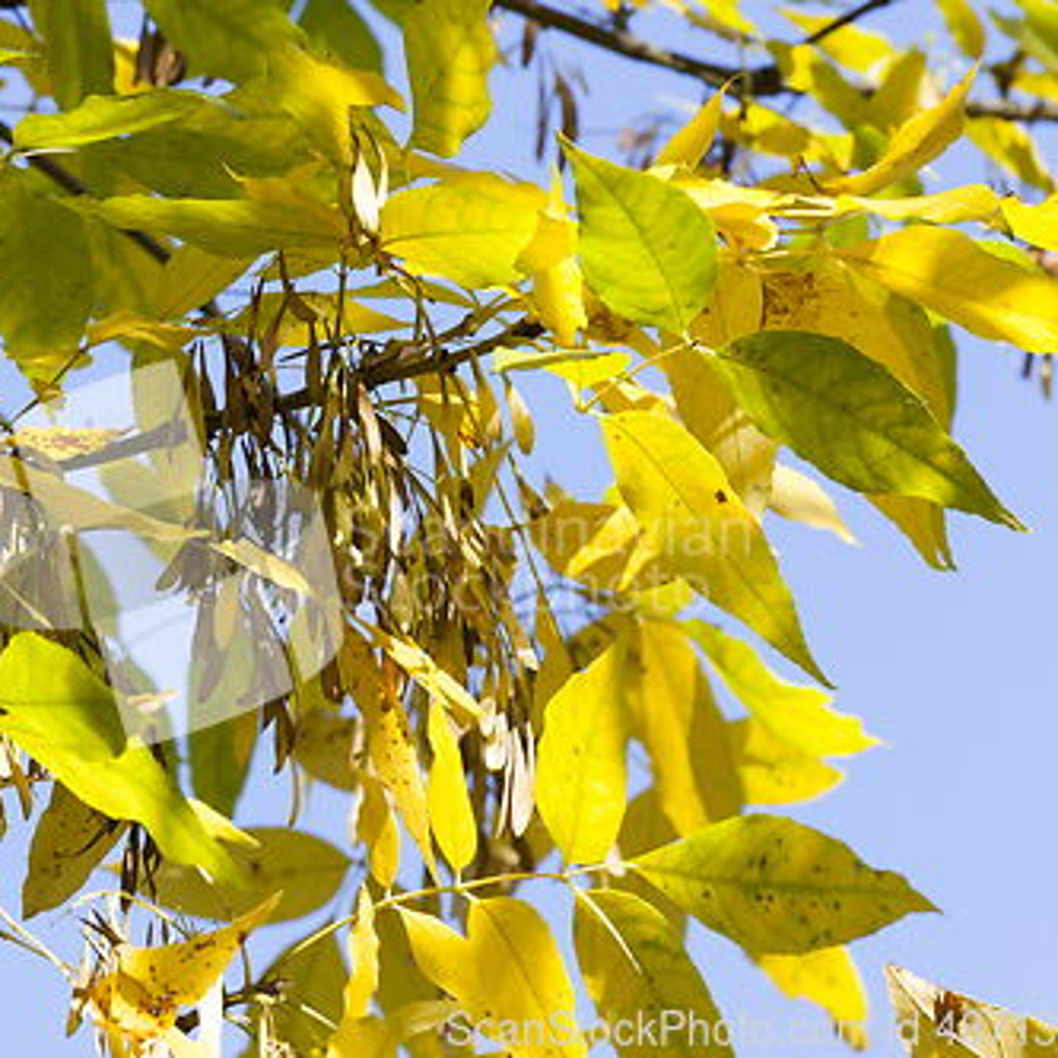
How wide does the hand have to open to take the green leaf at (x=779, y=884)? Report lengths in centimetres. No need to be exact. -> roughly 4 cm
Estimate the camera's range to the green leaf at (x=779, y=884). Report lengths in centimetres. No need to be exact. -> roughly 57 cm
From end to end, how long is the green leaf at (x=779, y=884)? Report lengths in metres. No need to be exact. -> roughly 0.09 m
